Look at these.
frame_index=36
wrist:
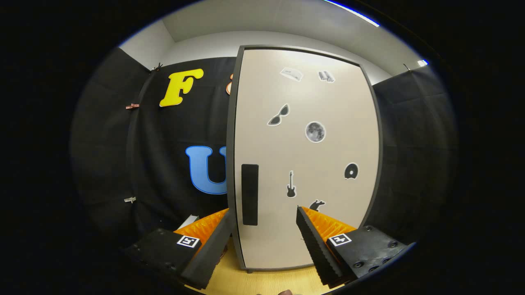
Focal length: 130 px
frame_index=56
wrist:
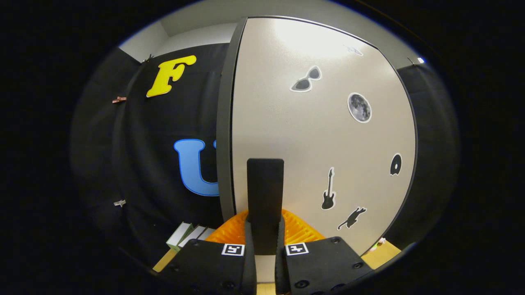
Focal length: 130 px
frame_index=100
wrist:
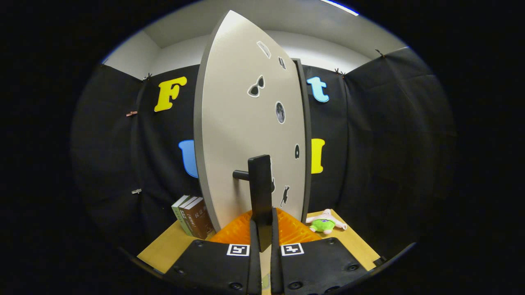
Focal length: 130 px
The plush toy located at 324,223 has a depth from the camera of 334 mm.
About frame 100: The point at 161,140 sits 696 mm from the camera.
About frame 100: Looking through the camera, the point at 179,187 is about 735 mm away.
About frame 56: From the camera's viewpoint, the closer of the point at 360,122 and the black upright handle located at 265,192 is the black upright handle located at 265,192.
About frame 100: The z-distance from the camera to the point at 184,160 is 728 mm.
